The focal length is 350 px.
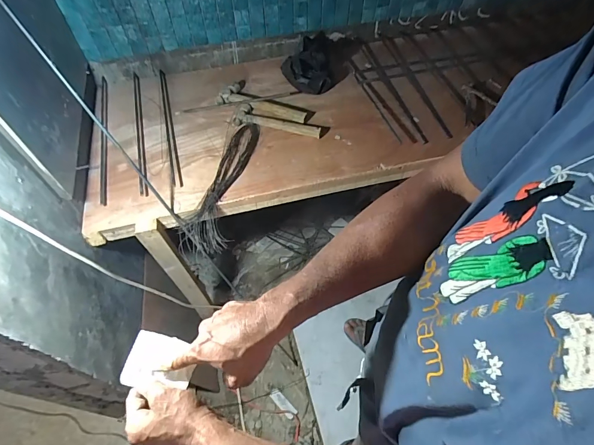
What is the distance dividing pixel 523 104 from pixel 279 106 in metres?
0.927

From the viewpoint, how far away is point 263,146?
41.55 inches

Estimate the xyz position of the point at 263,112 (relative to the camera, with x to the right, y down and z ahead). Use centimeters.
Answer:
(-10.9, -35.4, 113.1)

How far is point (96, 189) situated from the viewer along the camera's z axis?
0.980 metres

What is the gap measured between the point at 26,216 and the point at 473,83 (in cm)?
131.6

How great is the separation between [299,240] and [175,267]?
0.795m

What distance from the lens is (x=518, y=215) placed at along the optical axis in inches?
9.39

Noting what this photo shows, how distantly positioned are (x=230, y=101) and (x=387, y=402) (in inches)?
40.89

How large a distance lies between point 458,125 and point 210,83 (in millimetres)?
881

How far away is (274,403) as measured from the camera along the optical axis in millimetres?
1349

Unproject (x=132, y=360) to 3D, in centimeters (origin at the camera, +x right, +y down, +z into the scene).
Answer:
(-21.9, 18.4, 46.5)

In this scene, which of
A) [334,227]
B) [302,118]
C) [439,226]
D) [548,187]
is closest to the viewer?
[548,187]

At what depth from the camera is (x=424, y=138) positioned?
3.417 feet

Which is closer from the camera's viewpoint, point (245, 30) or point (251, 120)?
point (251, 120)

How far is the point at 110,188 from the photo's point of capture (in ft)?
3.258

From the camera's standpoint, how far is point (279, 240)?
1751 mm

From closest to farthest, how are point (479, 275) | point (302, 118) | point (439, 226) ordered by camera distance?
point (479, 275), point (439, 226), point (302, 118)

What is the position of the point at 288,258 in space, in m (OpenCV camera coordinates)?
(-0.039, 0.176, 1.703)

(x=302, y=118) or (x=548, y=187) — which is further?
(x=302, y=118)

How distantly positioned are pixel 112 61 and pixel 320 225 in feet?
3.705

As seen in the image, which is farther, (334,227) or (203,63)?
(334,227)

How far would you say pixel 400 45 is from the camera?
4.635ft

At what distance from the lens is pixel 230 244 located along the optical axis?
5.778 feet
